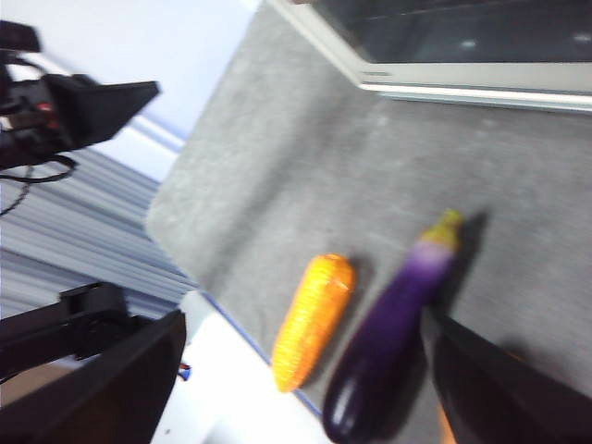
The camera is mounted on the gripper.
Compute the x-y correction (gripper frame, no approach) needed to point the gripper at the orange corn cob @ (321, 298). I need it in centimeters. It's 1.6 cm to the right and 13.0 cm down.
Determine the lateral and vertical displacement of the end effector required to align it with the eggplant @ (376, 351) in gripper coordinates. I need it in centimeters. The sideways and vertical offset from the gripper's axis to the eggplant @ (376, 351) is 5.5 cm to the right and 13.6 cm down.
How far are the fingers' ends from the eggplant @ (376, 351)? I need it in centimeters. Around 21.4 cm to the eggplant @ (376, 351).
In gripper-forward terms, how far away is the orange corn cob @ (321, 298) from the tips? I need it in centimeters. Roughly 22.2 cm ahead of the tips.
